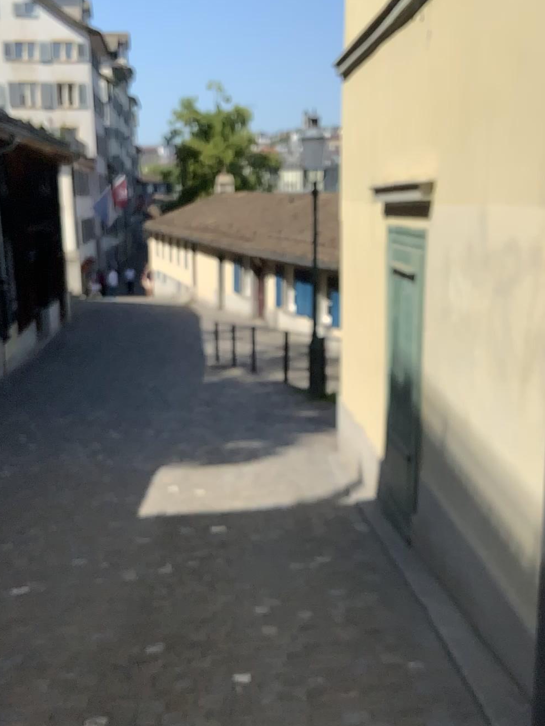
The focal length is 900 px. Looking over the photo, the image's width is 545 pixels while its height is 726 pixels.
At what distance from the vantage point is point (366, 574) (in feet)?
16.1

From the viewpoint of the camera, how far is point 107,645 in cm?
398

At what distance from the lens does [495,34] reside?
3.69 meters

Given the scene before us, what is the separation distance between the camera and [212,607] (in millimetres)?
4443

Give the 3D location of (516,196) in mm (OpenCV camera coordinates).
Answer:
(887, -605, 3307)

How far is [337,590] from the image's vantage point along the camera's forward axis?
462cm

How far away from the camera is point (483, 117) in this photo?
3.85 meters

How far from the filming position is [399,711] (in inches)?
124

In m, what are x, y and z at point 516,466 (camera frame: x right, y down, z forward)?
(0.89, 0.38, 3.26)

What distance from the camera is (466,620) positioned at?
3841 mm

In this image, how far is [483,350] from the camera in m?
3.76
